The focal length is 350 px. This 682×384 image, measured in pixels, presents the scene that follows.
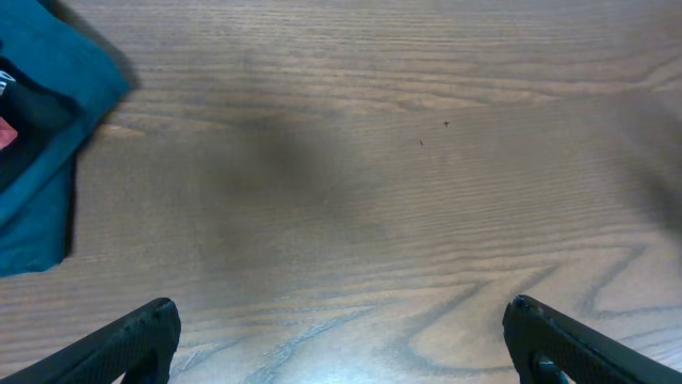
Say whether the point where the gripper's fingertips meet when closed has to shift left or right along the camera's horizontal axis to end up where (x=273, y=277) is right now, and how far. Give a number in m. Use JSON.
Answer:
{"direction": "left", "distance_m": 0.058}

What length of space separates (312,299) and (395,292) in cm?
7.3

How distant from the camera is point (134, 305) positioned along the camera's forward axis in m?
0.26

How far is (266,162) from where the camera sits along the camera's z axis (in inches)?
12.42

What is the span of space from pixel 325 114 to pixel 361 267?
0.493ft

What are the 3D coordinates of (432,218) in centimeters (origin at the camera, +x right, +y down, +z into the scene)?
(8.4, 2.4, 32.9)

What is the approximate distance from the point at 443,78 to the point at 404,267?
212 millimetres

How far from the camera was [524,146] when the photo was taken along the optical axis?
37.4 cm

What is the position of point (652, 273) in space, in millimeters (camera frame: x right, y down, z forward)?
(321, 84, 357)

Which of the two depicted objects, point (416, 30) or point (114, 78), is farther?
point (416, 30)

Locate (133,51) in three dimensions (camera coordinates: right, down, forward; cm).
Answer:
(-19.8, -13.3, 32.3)

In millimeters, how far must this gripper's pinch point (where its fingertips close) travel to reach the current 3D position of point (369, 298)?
211

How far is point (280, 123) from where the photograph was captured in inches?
12.97

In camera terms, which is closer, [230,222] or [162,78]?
[230,222]

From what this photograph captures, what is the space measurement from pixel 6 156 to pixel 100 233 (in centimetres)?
8.0

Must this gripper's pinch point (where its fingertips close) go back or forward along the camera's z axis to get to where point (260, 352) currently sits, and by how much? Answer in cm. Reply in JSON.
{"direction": "forward", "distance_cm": 17.4}

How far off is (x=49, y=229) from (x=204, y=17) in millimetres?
238

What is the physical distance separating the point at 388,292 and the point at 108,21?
1.196 ft

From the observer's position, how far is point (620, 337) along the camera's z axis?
32.9cm

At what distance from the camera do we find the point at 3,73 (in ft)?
0.69

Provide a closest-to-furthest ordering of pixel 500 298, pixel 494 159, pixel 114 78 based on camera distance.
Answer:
pixel 114 78 → pixel 500 298 → pixel 494 159

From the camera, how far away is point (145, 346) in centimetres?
7.9

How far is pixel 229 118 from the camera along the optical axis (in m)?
0.32

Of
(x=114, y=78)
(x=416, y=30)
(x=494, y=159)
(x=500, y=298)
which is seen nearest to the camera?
(x=114, y=78)

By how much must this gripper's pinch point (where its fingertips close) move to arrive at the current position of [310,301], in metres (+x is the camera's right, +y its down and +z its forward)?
(-0.027, 0.057, 0.192)

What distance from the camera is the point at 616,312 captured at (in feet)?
1.10
